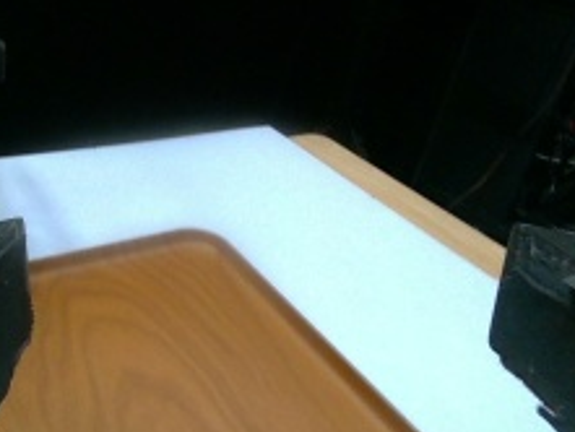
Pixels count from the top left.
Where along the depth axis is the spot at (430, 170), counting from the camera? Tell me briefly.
1.75 m or so.
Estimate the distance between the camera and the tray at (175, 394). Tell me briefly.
0.35 m, roughly.
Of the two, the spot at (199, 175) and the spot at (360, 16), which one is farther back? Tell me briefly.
The spot at (360, 16) is deeper.
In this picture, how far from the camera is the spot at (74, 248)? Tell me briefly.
I'd estimate 0.46 m.
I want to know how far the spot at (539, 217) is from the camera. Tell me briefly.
The spot at (539, 217) sits about 2.02 m away.
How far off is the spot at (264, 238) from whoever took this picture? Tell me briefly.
The camera is 0.54 m from the spot at (264, 238).
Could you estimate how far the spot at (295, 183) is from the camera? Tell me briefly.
About 0.65 m.
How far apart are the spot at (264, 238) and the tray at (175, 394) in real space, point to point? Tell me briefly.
About 0.21 m.
